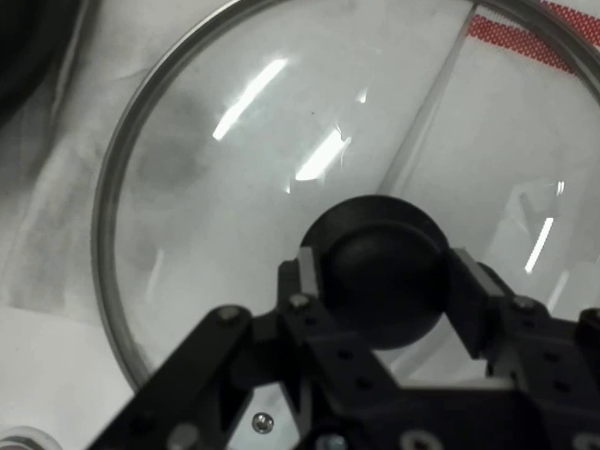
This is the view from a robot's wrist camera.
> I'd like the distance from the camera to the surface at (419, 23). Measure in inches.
About 8 in
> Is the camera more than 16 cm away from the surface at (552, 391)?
No
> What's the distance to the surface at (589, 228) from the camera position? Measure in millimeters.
About 205 mm
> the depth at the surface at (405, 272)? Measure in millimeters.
About 155 mm
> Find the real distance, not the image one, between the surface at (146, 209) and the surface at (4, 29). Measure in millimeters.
About 87 mm
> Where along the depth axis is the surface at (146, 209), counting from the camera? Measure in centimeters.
About 21 cm
